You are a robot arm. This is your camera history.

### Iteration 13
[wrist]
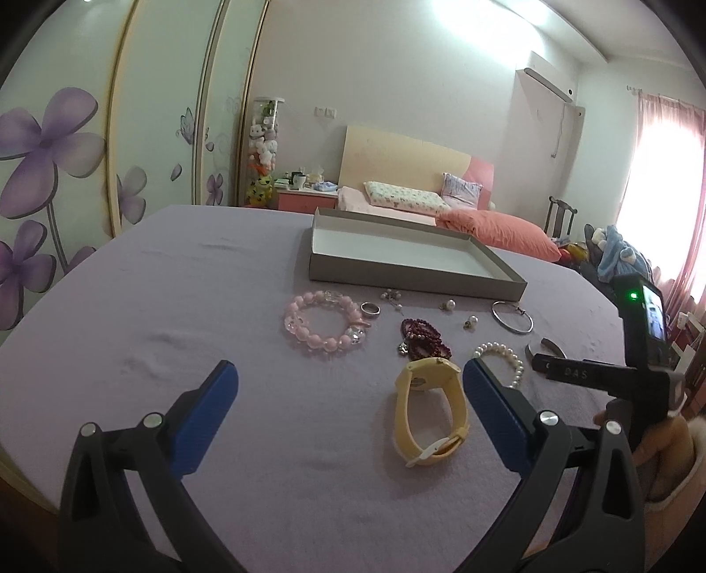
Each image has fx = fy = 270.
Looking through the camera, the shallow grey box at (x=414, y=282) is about 34 centimetres away.

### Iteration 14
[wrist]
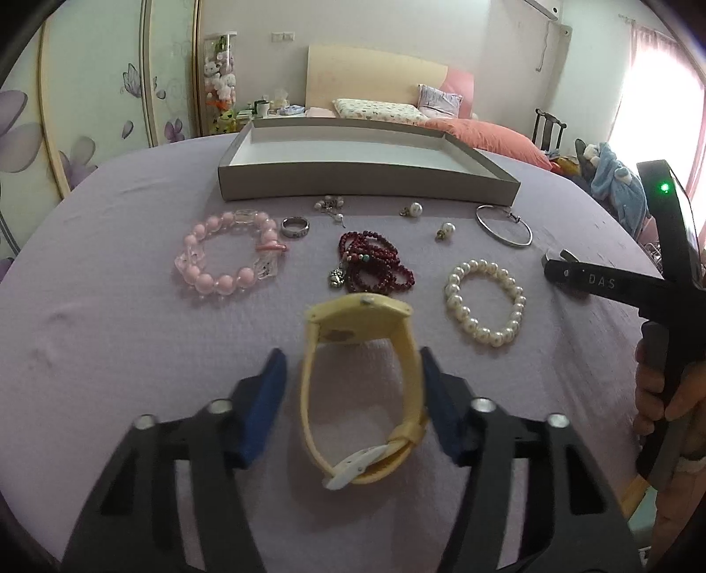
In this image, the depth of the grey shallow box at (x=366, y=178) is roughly 23 centimetres.
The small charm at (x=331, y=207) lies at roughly 22 centimetres from the camera.
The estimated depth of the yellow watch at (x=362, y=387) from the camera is 12 centimetres.
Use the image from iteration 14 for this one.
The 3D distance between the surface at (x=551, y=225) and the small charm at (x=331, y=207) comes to 29 centimetres.
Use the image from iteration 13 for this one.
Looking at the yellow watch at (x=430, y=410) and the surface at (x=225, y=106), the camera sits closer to the yellow watch at (x=430, y=410).
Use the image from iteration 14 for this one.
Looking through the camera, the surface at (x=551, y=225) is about 28 centimetres away.
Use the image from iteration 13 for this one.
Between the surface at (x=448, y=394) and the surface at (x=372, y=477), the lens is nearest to the surface at (x=372, y=477).
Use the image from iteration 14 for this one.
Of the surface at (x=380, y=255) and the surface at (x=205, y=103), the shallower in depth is the surface at (x=380, y=255).
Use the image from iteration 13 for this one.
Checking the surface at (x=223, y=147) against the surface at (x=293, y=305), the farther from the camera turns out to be the surface at (x=223, y=147).
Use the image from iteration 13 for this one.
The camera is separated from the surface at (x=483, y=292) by 35 centimetres.
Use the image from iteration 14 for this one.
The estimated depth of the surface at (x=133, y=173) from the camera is 28 centimetres.
